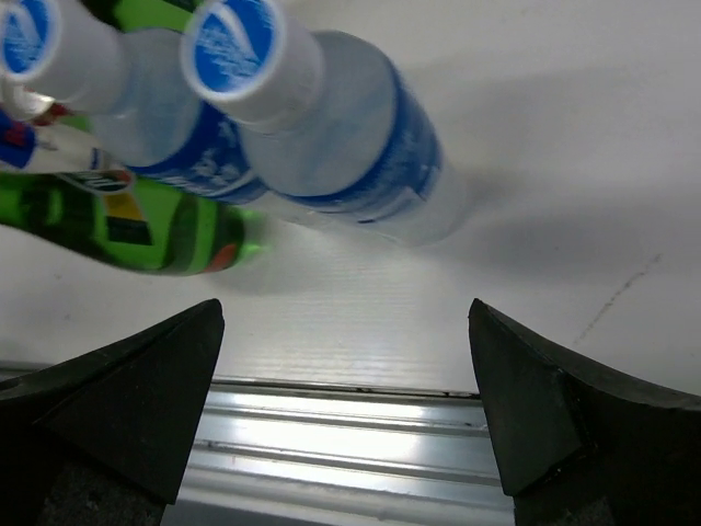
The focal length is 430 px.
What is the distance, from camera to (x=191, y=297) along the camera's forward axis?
364mm

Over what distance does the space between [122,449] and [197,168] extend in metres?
0.117

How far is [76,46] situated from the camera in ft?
0.412

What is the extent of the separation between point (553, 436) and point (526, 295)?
20.0 cm

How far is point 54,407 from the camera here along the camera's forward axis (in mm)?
71

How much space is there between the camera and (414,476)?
0.288m

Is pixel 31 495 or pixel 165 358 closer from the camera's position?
pixel 31 495

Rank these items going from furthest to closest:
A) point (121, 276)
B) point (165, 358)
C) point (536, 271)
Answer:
point (121, 276), point (536, 271), point (165, 358)

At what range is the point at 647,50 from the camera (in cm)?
25.3

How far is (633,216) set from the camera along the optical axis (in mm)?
251

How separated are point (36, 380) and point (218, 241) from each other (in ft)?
0.726

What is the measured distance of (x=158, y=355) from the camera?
0.106 metres

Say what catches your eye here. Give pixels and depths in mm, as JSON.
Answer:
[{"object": "aluminium rail", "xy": [351, 460], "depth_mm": 304}]

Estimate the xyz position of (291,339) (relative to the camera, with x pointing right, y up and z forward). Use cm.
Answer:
(-5.2, -6.0, 32.9)

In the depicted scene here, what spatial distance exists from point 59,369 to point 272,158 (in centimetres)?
8.6

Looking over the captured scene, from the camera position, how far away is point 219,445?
343 mm

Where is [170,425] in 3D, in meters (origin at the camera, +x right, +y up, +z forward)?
(-0.049, -0.043, 0.112)

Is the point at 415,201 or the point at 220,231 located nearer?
the point at 415,201
